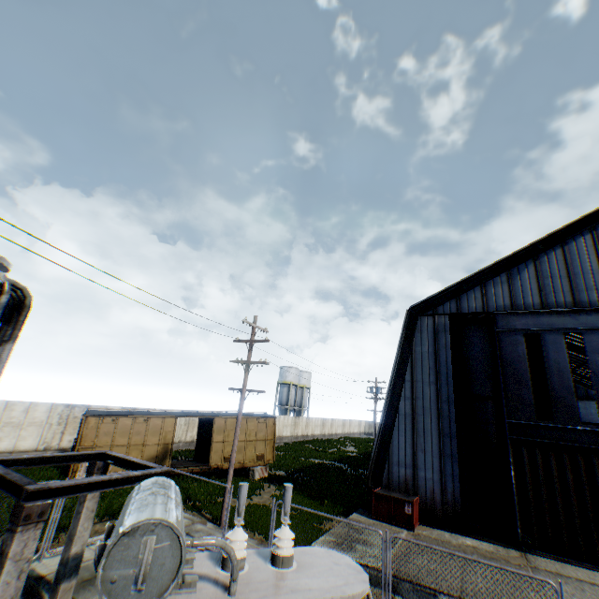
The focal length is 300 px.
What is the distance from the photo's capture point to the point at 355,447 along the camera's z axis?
47.4 metres

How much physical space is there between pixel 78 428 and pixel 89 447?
6.25m

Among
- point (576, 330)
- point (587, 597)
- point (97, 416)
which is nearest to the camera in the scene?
point (587, 597)

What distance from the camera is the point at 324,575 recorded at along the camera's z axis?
167 inches

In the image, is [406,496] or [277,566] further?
[406,496]

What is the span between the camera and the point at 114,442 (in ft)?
57.9

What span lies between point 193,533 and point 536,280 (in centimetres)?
2011

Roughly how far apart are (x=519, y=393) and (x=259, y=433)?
17.1m

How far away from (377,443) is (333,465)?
1723 centimetres

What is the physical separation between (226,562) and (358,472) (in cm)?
2745

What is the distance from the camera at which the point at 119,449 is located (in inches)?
696

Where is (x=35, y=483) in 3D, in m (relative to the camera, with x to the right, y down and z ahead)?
(-3.96, 2.75, 4.48)

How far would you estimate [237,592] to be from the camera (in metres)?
3.64

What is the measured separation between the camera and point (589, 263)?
15.1 metres

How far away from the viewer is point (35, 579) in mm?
8133

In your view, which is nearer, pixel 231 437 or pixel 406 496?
pixel 406 496

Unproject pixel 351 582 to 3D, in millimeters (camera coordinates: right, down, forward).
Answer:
(717, 3910, 4137)

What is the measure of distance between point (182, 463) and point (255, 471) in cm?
511

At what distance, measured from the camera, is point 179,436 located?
28844 mm

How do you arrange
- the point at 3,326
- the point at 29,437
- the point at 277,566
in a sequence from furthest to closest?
the point at 29,437, the point at 3,326, the point at 277,566

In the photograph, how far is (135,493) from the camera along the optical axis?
165 inches

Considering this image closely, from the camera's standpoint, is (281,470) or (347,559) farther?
(281,470)

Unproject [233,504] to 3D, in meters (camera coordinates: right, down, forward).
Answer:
(-3.59, 11.13, 16.30)
